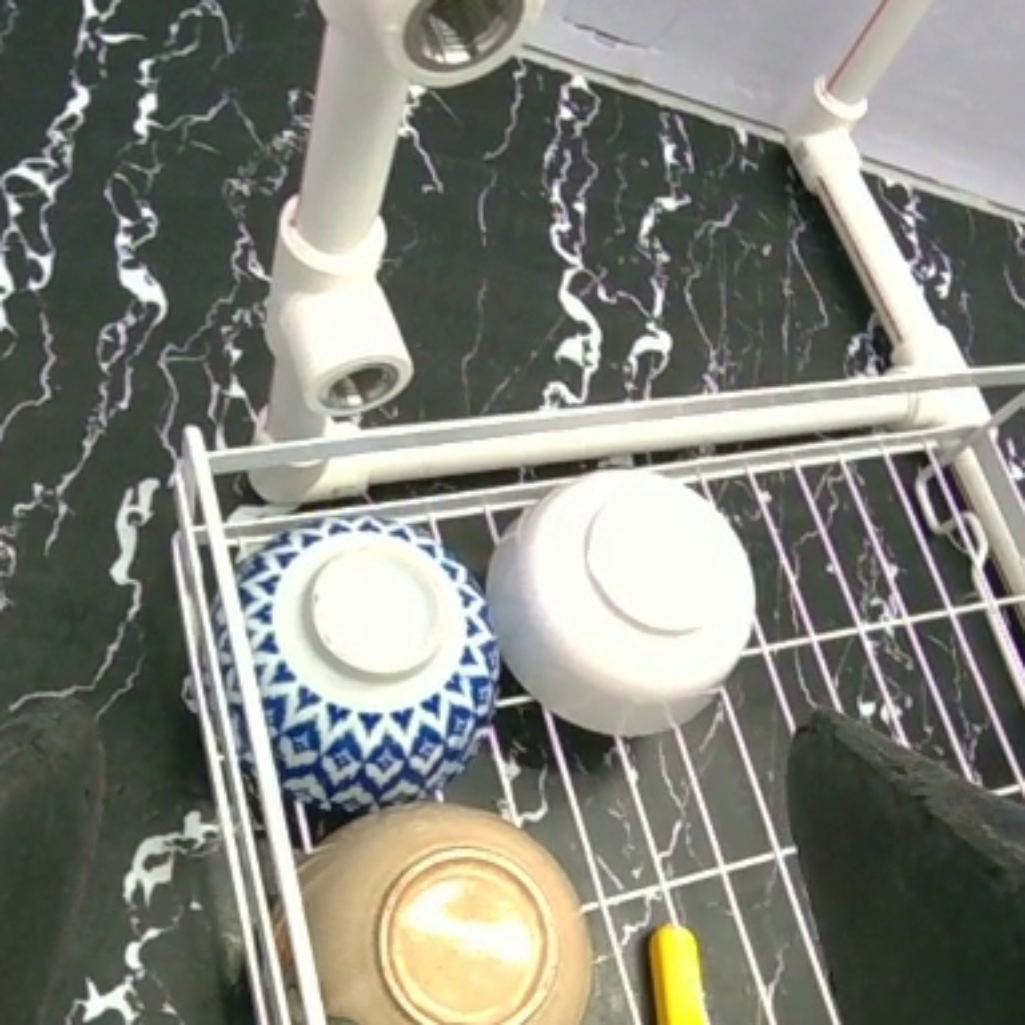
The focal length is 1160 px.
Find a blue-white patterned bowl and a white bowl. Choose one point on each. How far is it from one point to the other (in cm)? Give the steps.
Blue-white patterned bowl: pixel (367, 609), depth ≈ 39.7 cm
White bowl: pixel (617, 569), depth ≈ 43.3 cm
Offset across the image ≈ 9.2 cm
Depth offset = 43.3 - 39.7 = 3.6 cm
Straight-line distance = √(offset across the image² + depth offset²) = √(9.2² + 3.6²) = 9.9 cm
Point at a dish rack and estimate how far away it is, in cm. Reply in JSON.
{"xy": [908, 628], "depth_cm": 57.8}
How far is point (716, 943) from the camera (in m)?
0.49
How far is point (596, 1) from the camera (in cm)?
66.8
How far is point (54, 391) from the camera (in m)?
0.51
